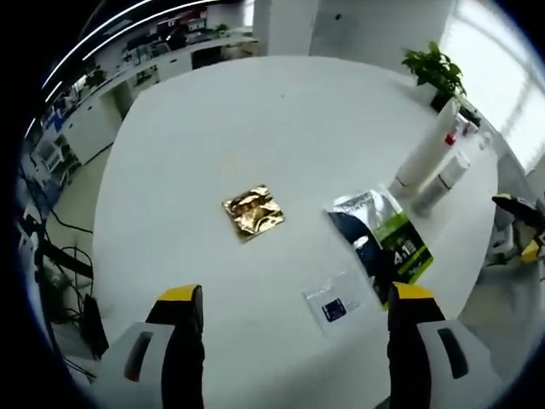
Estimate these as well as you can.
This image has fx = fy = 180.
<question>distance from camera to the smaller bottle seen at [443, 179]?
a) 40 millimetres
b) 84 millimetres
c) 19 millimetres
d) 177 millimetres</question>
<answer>d</answer>
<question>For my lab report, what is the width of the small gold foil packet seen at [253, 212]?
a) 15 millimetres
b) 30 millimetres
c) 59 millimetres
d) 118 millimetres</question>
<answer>c</answer>
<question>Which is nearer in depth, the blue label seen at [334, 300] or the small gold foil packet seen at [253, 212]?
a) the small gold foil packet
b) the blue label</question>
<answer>b</answer>
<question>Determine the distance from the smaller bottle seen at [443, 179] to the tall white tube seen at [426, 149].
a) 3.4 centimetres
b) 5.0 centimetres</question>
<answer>b</answer>
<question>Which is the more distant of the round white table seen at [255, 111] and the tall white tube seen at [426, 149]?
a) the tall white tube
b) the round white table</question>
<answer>b</answer>
